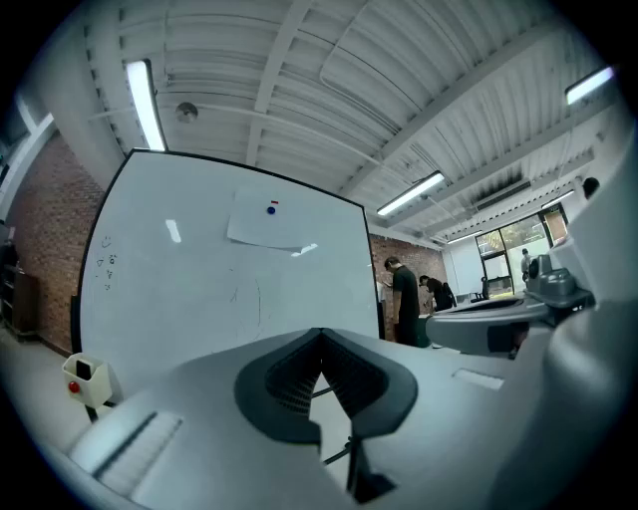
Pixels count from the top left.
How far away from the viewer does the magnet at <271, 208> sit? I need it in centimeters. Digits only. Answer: 52.0
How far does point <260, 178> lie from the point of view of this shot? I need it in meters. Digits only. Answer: 0.524
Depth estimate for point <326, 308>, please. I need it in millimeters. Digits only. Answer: 532
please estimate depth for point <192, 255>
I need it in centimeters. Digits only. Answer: 34.9
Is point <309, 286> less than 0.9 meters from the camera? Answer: yes
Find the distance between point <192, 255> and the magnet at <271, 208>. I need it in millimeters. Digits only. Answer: 301
